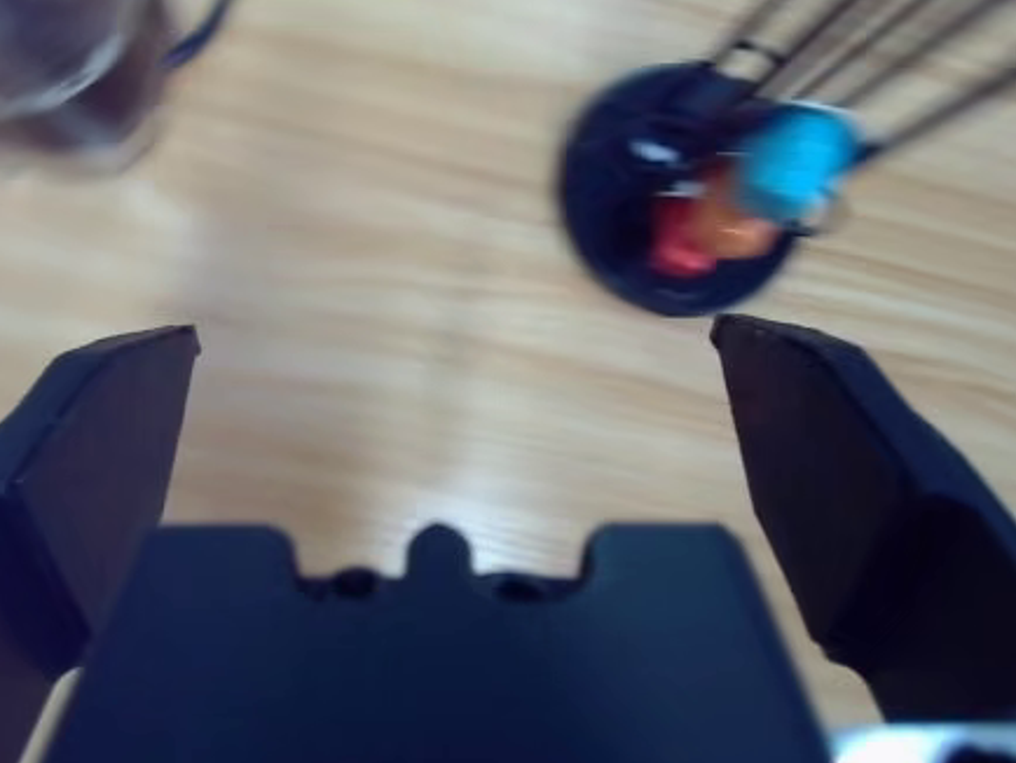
1. Would the teal capsule at <799, 153> make it through a 66 mm-wide passage? True or false?
True
